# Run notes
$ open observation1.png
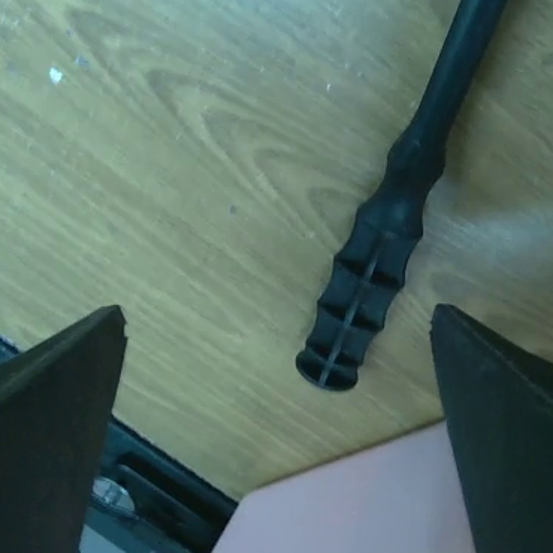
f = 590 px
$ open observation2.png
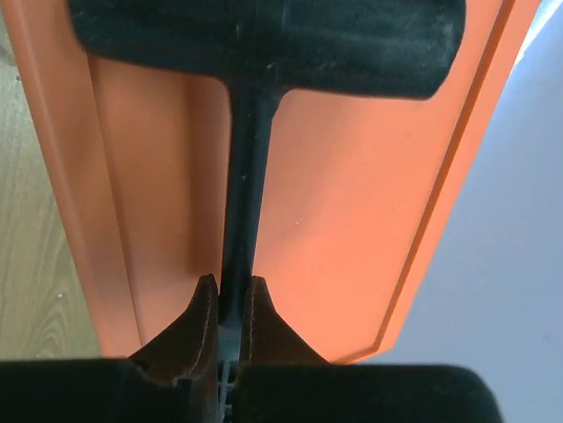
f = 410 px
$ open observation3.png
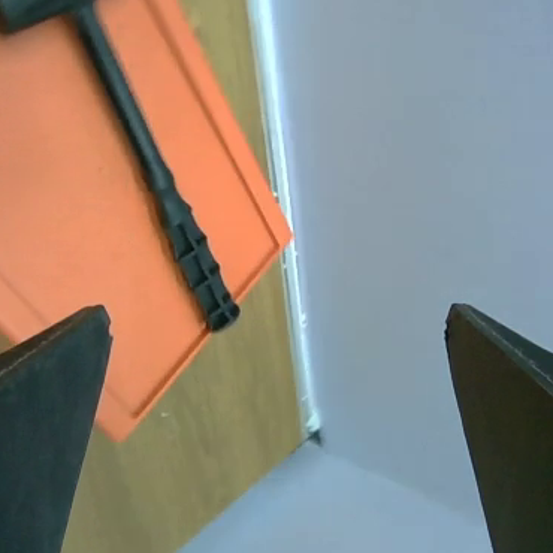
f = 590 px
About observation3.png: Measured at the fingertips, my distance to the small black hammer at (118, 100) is 0.16m.
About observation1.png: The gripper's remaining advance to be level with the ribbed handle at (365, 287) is 0.02m.
